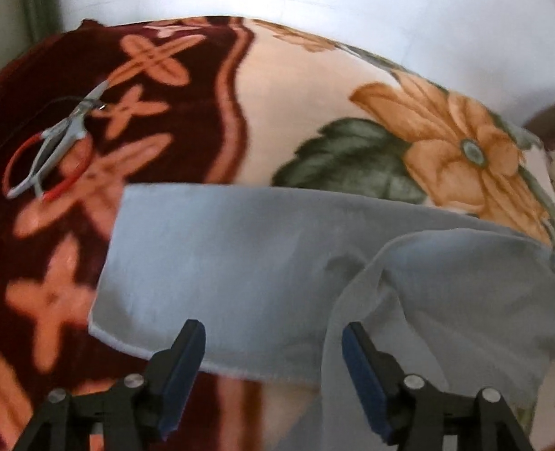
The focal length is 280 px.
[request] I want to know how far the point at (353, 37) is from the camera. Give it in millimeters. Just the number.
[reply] 545
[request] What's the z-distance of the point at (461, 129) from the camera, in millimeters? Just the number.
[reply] 440
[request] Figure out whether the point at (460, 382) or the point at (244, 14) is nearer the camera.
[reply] point at (460, 382)
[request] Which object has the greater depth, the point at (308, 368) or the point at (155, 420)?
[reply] point at (308, 368)
